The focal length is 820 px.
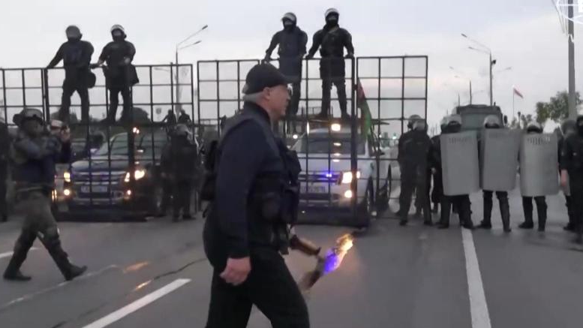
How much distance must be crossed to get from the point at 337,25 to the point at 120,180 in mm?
5154

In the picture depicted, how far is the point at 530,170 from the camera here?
13659 millimetres

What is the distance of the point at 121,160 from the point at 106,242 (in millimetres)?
3364

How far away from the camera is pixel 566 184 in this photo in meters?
12.2

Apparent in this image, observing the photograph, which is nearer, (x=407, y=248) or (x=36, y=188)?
(x=36, y=188)

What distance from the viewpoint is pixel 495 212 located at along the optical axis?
17910mm

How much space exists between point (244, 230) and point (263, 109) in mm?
684

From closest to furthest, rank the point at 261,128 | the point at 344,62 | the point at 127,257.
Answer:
the point at 261,128, the point at 127,257, the point at 344,62

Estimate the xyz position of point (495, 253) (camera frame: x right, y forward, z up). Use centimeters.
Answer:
(283, 1124, -124)

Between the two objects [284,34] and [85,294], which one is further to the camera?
[284,34]

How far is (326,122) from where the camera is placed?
590 inches

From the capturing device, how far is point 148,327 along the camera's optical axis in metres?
7.06

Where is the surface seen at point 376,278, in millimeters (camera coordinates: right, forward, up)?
(974, 9352, -1310)

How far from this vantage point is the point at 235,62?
49.5ft

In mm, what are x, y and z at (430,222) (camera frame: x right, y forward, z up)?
(2513, 14726, -1059)

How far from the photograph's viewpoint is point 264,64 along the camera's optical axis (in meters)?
4.53

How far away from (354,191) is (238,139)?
10.2 m

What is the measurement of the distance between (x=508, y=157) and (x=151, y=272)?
6784 mm

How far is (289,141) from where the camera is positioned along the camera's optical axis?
1561 cm

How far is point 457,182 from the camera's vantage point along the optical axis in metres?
13.7

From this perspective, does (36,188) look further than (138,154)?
No

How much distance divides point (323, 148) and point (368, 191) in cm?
114

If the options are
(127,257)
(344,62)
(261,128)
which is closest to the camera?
(261,128)
